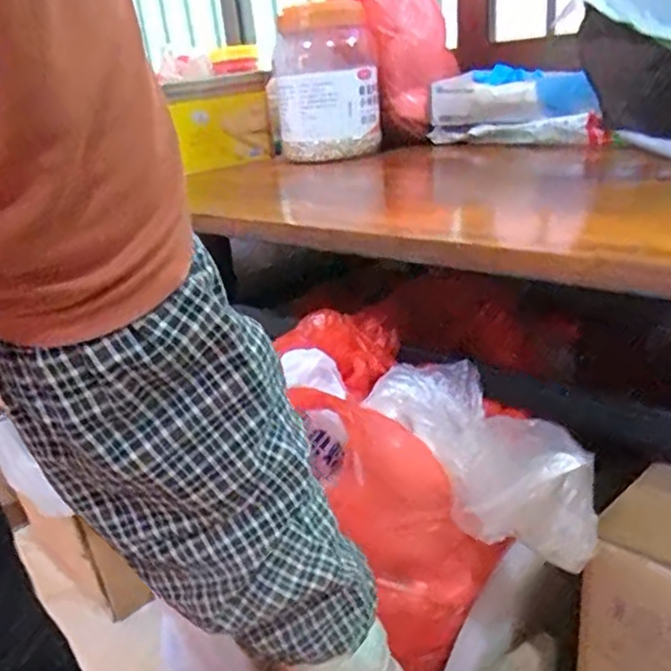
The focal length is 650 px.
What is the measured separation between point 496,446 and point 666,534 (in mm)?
120

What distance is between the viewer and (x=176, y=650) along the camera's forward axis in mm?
976

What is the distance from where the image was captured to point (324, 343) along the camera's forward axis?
602mm

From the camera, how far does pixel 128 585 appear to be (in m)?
1.101

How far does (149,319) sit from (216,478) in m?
0.084

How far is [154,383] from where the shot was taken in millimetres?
254

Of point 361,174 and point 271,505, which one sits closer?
point 271,505

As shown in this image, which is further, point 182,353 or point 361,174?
point 361,174

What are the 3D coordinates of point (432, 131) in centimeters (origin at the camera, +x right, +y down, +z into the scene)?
(13.6, -28.7, 93.6)

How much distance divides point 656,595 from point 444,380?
0.206 m

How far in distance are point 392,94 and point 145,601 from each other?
93.3cm

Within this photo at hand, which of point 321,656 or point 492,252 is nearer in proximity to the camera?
point 321,656

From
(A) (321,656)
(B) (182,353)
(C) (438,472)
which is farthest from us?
(C) (438,472)

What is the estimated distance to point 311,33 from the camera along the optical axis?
0.876 metres

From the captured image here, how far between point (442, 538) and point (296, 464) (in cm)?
23.1

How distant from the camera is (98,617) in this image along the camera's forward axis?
43.09 inches

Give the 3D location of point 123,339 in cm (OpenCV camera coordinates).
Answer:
(-7.8, 0.2, 23.8)

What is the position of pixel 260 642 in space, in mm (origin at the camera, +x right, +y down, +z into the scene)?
(-42, 174, 360)

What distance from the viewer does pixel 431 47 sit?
91.0 cm

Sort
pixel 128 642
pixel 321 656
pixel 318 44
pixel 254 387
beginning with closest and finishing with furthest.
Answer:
1. pixel 254 387
2. pixel 321 656
3. pixel 318 44
4. pixel 128 642

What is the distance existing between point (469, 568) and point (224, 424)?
0.338 meters

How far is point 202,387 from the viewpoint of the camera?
10.61 inches

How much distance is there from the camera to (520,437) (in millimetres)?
447
